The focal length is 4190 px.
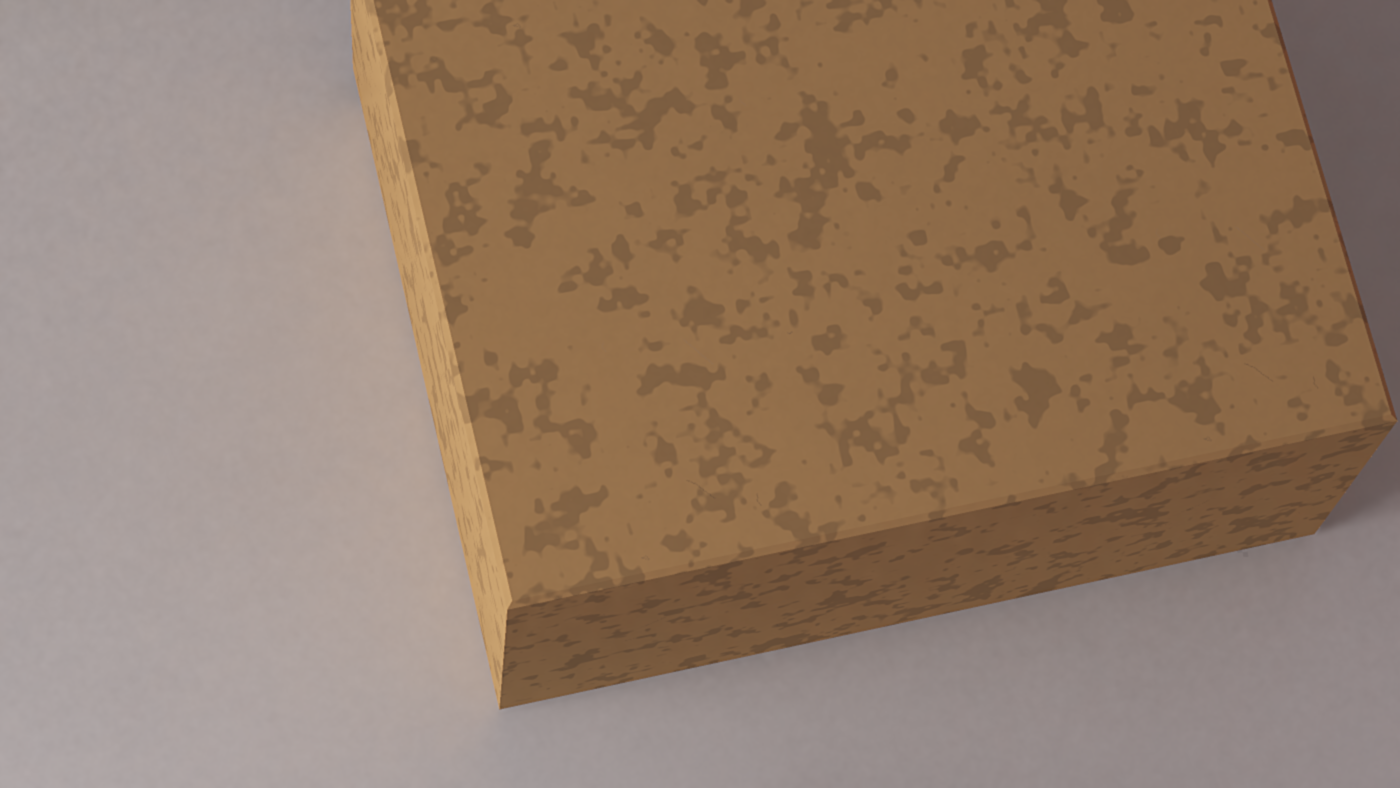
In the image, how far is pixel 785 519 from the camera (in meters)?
0.524

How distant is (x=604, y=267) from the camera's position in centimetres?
53.3

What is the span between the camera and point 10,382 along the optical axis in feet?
1.901

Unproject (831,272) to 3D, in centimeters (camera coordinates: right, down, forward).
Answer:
(1.7, -1.6, 53.5)

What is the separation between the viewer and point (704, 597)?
53.7 centimetres

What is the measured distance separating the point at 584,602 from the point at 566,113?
6.4cm

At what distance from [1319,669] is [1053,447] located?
7.1cm

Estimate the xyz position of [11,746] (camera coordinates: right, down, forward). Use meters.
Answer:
(-0.093, 0.047, 0.564)

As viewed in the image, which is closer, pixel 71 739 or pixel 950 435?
pixel 950 435

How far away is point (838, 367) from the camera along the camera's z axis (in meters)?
0.531

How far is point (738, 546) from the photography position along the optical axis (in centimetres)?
52.3

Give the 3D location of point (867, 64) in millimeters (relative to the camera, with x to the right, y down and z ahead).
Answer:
(22, -43, 544)

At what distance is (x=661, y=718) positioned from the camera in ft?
1.872

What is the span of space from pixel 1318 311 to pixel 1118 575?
5.9cm

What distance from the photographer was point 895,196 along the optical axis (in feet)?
1.767

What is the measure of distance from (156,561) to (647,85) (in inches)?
3.84

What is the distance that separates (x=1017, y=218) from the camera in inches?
21.21

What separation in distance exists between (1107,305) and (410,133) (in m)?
0.092

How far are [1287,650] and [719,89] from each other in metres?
0.115
